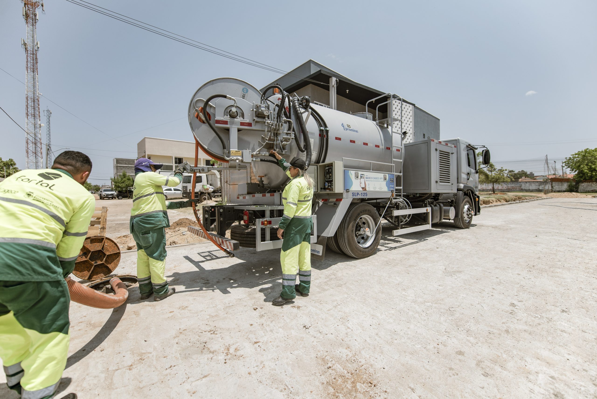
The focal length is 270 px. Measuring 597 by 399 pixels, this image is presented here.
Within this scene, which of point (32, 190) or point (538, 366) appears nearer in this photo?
point (32, 190)

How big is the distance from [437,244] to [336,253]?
2758 mm

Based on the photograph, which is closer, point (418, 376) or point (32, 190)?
point (32, 190)

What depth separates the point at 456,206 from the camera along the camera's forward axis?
8.80m

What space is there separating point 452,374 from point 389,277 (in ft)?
7.44

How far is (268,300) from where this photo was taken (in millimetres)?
3514

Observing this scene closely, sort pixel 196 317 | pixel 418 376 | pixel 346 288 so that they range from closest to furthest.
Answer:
pixel 418 376 → pixel 196 317 → pixel 346 288

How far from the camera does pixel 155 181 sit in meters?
3.53

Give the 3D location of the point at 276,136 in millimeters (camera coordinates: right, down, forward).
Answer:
(-344, -996, 4305)

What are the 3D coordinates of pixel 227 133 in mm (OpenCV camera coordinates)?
(-1083, -1006, 4133)

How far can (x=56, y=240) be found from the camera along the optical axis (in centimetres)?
179

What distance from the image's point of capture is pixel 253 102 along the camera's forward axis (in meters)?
4.24

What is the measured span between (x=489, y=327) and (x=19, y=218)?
402 centimetres

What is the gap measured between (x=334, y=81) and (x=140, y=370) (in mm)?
5510

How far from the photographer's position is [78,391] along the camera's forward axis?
1958 millimetres

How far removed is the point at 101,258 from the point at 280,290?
2.82 metres

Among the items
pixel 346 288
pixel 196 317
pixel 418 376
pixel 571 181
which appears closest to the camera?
pixel 418 376

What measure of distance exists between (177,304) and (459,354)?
3.11 metres

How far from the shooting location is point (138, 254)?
343cm

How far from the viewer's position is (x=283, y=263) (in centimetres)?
355

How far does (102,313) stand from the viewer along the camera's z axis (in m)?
3.18

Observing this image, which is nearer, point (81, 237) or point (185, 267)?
point (81, 237)

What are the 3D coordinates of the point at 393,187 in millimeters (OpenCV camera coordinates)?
(2110, -263, 5980)
